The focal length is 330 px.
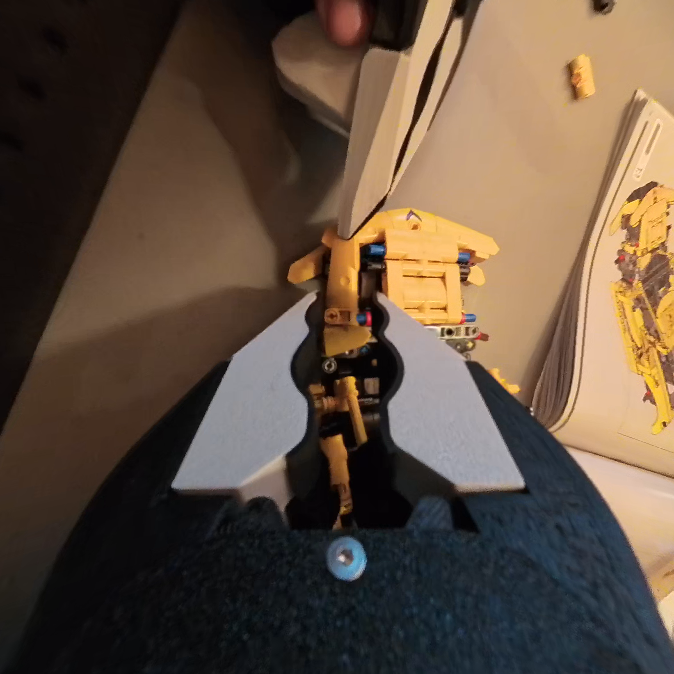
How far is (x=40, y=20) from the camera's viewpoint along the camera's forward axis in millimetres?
131

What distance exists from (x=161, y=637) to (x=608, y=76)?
14.23 inches

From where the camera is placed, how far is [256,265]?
0.588 ft

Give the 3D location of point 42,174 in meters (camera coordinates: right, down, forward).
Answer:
(-0.119, -0.066, 0.139)

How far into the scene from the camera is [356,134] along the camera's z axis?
0.118m

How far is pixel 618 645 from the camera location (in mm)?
41

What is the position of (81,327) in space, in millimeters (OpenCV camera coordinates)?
(-120, -5, 163)

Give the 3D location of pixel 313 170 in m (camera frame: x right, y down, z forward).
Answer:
(-0.012, -0.092, 0.181)

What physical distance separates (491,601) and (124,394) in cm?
17.8

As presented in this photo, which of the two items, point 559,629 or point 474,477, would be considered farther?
point 474,477

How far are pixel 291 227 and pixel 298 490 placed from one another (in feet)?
0.469

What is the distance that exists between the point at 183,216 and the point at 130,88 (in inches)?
2.23

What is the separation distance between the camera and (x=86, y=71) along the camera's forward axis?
0.455 feet

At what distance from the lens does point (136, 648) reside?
4.3 cm

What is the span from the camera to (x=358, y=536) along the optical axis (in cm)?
5.3

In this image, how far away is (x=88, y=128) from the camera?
14.4 cm

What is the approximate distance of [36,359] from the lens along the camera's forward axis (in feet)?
0.524

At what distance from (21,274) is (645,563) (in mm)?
427

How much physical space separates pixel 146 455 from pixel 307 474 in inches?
1.33
